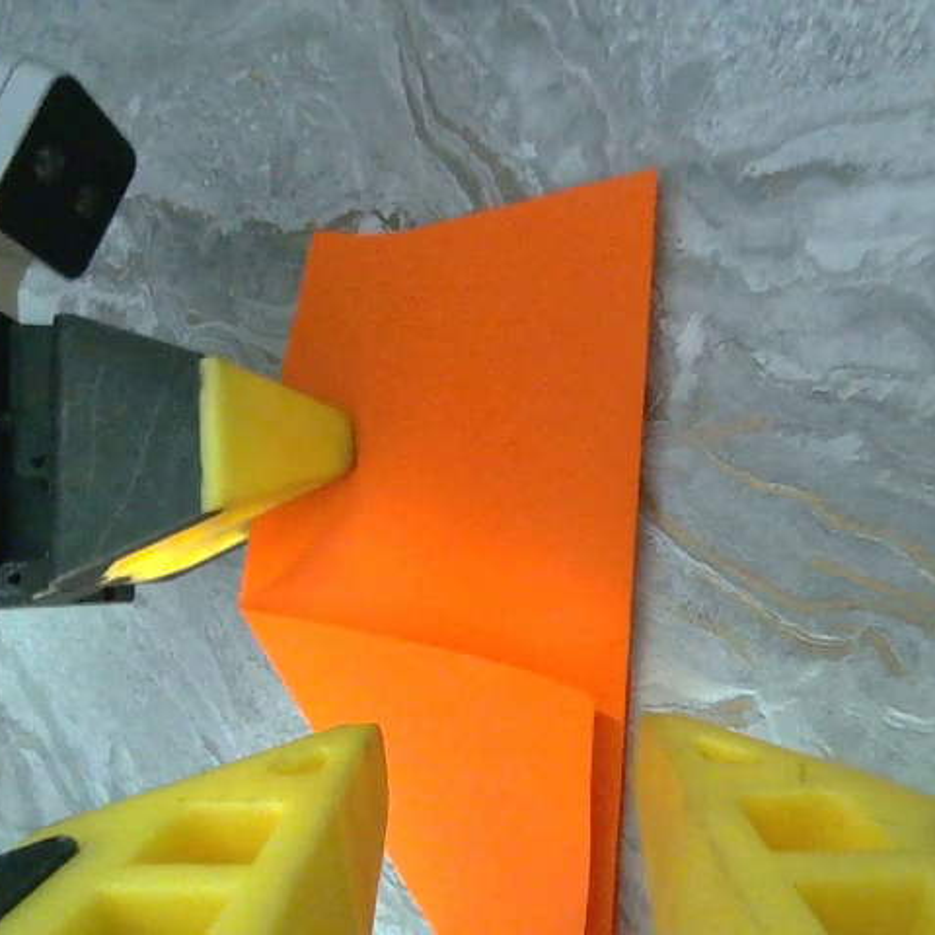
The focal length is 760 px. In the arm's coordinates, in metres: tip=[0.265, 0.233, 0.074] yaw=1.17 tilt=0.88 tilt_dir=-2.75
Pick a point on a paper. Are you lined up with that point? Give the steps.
Paper: pixel (482, 339)
Where the gripper would land if lowered vertically: (731, 690)
Gap right in the picture: about -0.053 m
Gap up in the picture: about 0.075 m
Picture right, in the arm's axes = (cos(yaw), sin(yaw)) = (cos(1.17), sin(1.17)) = (0.390, 0.921)
Picture up, in the arm's axes = (-sin(yaw), cos(yaw)) = (-0.921, 0.390)
Move = gap right * picture right + gap up * picture up = -0.053 * (0.390, 0.921) + 0.075 * (-0.921, 0.390) = (-0.090, -0.020) m
Target = tip + move = (0.265, 0.233) + (-0.090, -0.020) = (0.175, 0.213) m
Distance to move = sqrt((-0.090)^2 + (-0.020)^2) = 0.092 m
Lined up (within 0.02 m)? 0.092 >= 0.02, so no
